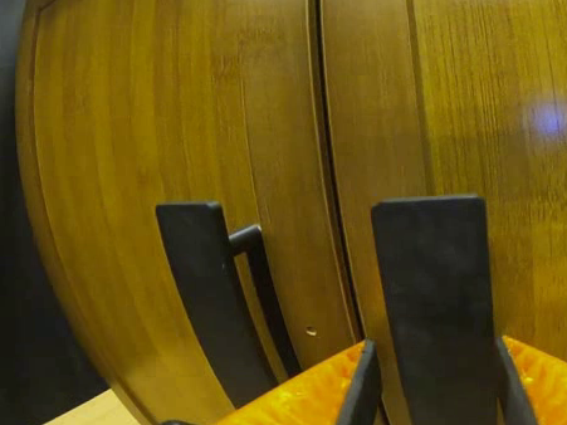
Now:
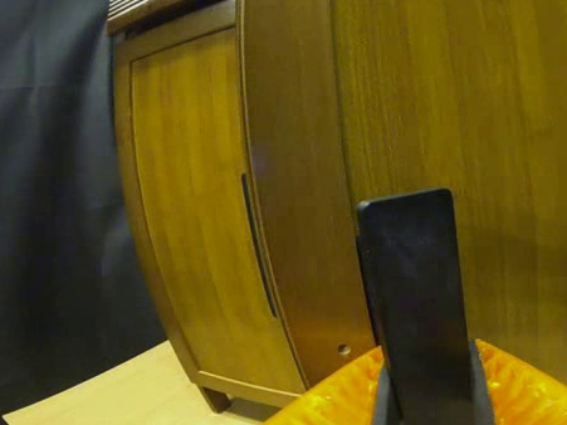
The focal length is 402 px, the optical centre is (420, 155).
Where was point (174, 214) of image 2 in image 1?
[88, 255]
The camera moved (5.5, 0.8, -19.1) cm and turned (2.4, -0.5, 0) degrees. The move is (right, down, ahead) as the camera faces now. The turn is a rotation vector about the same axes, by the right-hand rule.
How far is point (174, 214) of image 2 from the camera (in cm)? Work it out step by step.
Same point in image 1: (88, 255)
Lens distortion: too large to triangulate
Depth by eye ~ 37.9 cm
